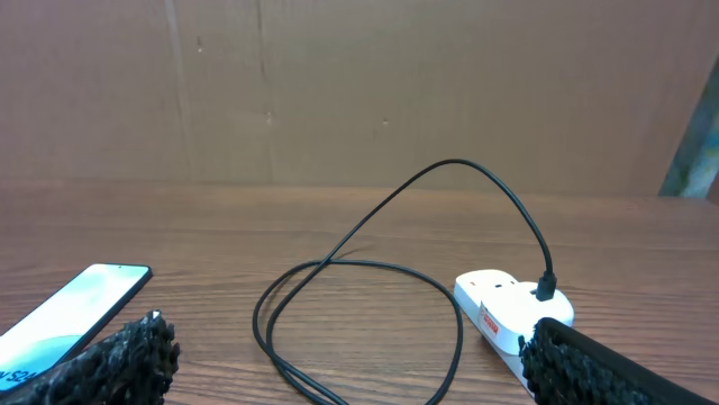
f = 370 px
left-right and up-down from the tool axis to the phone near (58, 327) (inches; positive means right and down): [-10.7, 6.7]
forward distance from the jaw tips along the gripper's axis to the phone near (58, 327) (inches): 7.0
